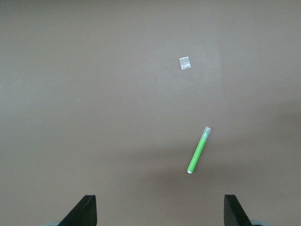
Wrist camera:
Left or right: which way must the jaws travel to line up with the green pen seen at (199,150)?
Right.
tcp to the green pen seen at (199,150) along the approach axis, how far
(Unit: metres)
0.403 m.
